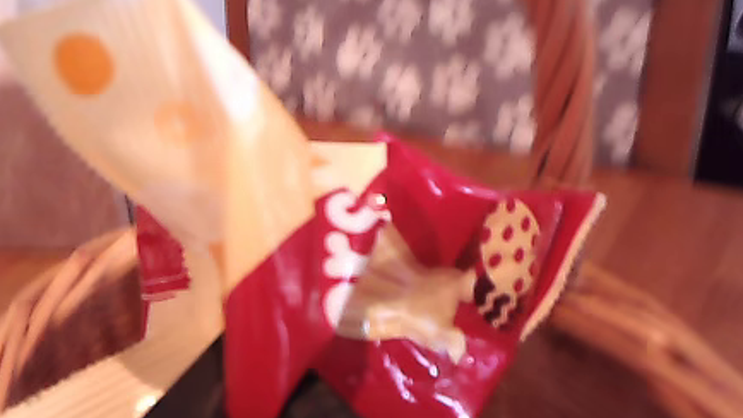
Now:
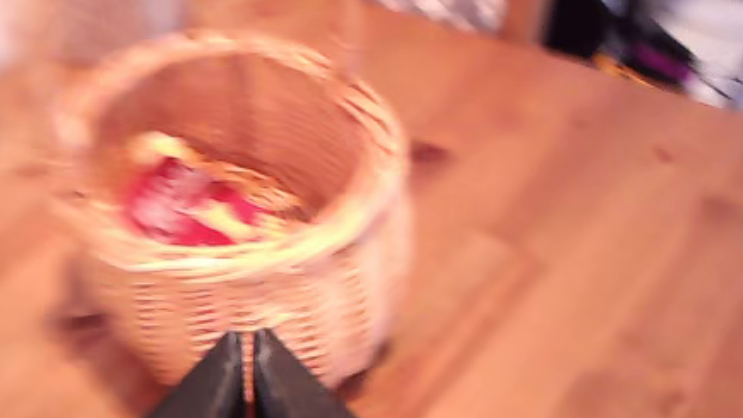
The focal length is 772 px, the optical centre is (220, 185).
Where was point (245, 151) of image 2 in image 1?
hidden
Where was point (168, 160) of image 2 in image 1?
out of view
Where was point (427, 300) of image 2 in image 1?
out of view
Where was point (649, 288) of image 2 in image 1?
out of view
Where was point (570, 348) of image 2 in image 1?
out of view
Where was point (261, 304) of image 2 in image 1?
out of view
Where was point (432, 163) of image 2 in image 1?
hidden
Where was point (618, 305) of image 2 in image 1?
out of view
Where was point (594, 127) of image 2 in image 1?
out of view
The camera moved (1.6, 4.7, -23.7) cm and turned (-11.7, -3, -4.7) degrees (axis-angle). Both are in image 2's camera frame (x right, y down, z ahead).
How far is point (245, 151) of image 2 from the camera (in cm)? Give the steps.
Match in image 1: hidden, so can't triangulate
Depth by eye ~ 54.0 cm
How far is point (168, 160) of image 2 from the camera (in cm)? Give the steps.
Match in image 1: out of view, so can't triangulate
Depth by eye ~ 52.4 cm
